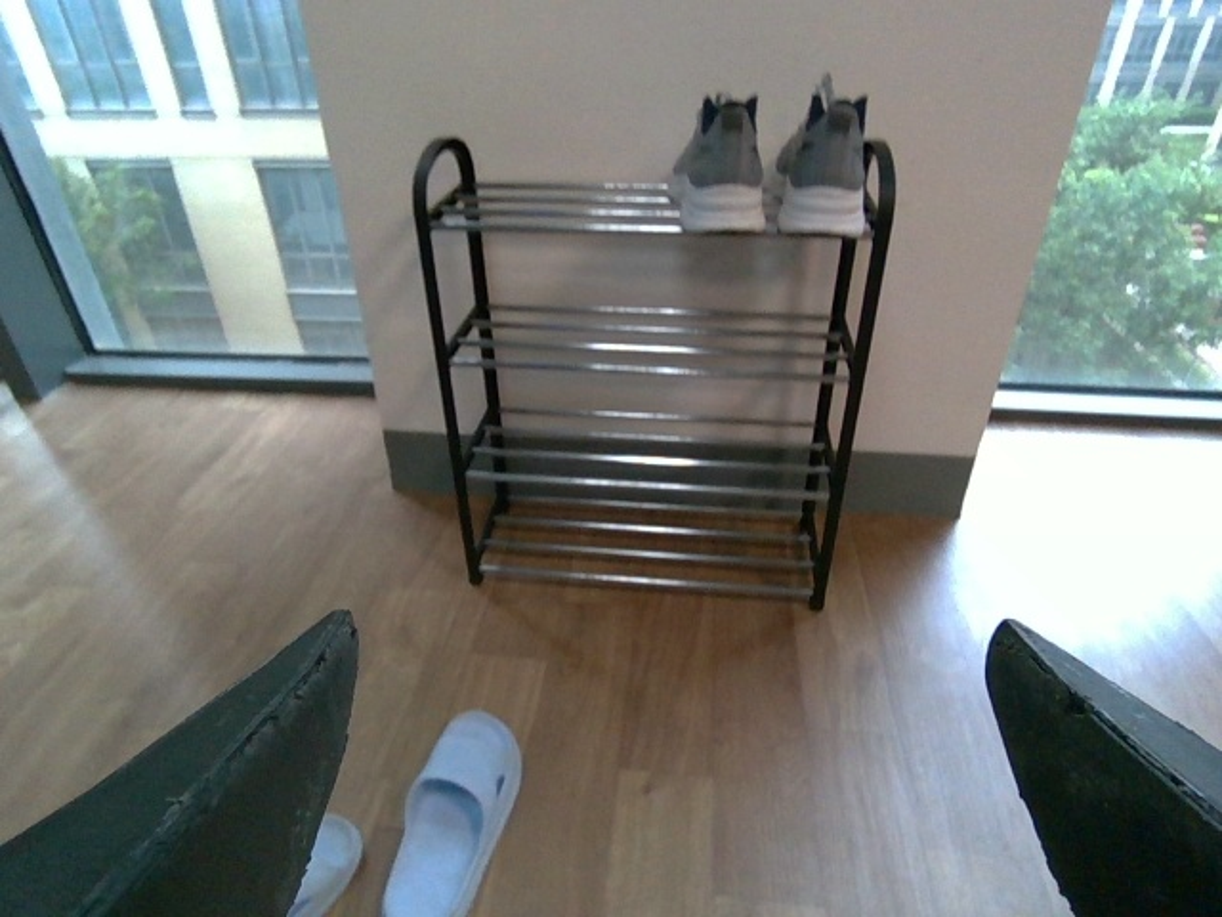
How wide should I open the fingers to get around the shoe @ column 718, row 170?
8.5 cm.
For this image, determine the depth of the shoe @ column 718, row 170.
71.0 cm.
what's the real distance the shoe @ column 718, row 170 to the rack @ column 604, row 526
56.4 cm.
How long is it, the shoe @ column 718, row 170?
13.4 cm.
